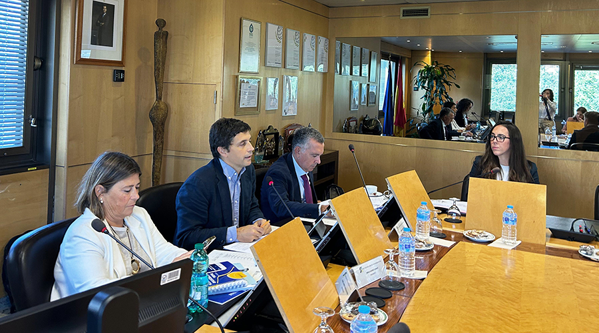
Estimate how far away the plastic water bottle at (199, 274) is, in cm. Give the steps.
Endpoints: (199, 243), (198, 312)
Real size ≈ 23.0 cm
Size in the image = √((199 − 198)² + (312 − 243)²) = 69 px
Focal length ≈ 520 px
Distance from the camera = focal length × real size ÷ size in the image = 520 × 23.0 ÷ 69 = 173.3 cm
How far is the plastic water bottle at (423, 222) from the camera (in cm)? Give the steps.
Endpoints: (423, 201), (421, 242)
Real size ≈ 20.7 cm
Size in the image = √((423 − 421)² + (242 − 201)²) = 41 px
Distance from the camera = focal length × real size ÷ size in the image = 520 × 20.7 ÷ 41 = 262.5 cm
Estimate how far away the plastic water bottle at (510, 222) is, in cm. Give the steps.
Endpoints: (509, 204), (509, 245)
Real size ≈ 20.8 cm
Size in the image = 245 − 204 = 41 px
Distance from the camera = focal length × real size ÷ size in the image = 520 × 20.8 ÷ 41 = 263.8 cm
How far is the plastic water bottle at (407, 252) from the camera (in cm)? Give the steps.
Endpoints: (406, 227), (406, 277)
Real size ≈ 20.2 cm
Size in the image = 277 − 227 = 50 px
Distance from the camera = focal length × real size ÷ size in the image = 520 × 20.2 ÷ 50 = 210.1 cm
